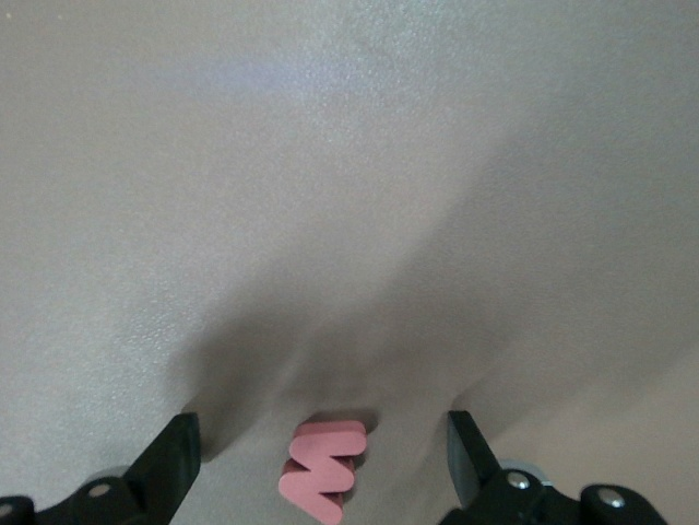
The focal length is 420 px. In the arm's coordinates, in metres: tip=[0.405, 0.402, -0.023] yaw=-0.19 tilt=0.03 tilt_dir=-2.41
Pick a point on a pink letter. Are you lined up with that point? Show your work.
Pink letter: at (324, 469)
Where the gripper would land: (323, 418)
Offset right in the picture ≈ 0.002 m
Offset up in the picture ≈ -0.007 m
Picture right, in the arm's axes = (cos(yaw), sin(yaw)) = (cos(-0.19), sin(-0.19)) = (0.982, -0.189)
Picture up, in the arm's axes = (-sin(yaw), cos(yaw)) = (0.189, 0.982)
Move = offset right × picture right + offset up × picture up = 0.002 × (0.982, -0.189) + (-0.007) × (0.189, 0.982) = (0.001, -0.007) m
New position = tip + move = (0.405, 0.402) + (0.001, -0.007) = (0.406, 0.395) m
Length of the move = √(0.001² + (-0.007)²) = 0.007 m
Lined up (within 0.02 m)? 0.007 < 0.02, so yes
